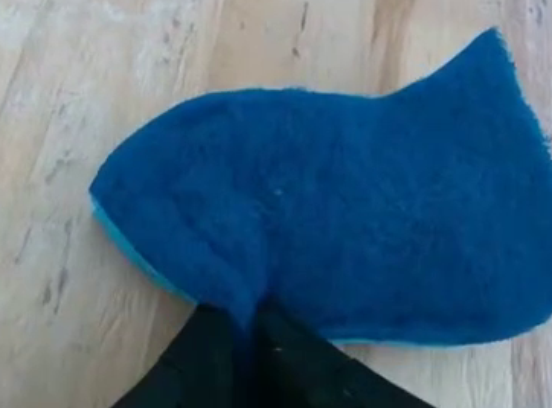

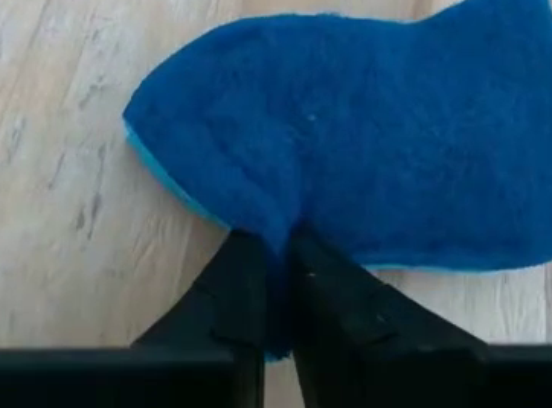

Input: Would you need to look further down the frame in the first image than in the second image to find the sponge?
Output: yes
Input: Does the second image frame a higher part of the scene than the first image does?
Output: no
